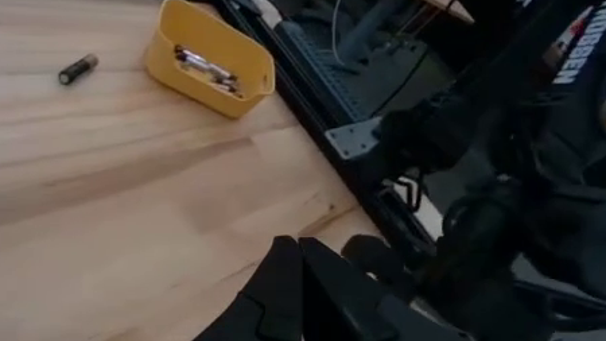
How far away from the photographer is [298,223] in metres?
0.505

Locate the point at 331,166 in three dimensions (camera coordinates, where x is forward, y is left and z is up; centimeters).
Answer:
(62.1, -3.8, 0.5)

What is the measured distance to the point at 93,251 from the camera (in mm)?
327

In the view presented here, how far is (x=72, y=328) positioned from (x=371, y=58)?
327.2cm

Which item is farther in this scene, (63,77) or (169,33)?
(169,33)

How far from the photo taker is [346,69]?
296.5cm

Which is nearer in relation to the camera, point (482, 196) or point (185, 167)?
point (482, 196)

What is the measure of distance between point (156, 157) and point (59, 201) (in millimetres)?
112

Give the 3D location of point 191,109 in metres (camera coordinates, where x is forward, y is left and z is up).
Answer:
(0.504, 0.132, 0.071)

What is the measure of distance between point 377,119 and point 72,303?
0.576 m

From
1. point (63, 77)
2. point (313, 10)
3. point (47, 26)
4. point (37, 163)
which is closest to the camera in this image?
point (37, 163)

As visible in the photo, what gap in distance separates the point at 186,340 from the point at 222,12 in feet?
1.692

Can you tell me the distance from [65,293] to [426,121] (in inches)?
16.47

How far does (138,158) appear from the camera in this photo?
41.0cm

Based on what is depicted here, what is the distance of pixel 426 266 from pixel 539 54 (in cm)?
27.8

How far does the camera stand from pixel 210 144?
0.488 metres

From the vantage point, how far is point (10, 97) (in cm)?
35.7

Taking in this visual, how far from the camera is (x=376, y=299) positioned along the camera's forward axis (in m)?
0.072

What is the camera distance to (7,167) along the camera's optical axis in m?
0.321

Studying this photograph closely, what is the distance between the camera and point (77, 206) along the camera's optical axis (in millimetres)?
340

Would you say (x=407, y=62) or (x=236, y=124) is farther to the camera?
(x=407, y=62)

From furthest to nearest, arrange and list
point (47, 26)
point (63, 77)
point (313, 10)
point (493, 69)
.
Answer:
point (313, 10)
point (493, 69)
point (47, 26)
point (63, 77)

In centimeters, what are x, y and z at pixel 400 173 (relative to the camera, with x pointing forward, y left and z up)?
(59.4, -12.7, -0.4)
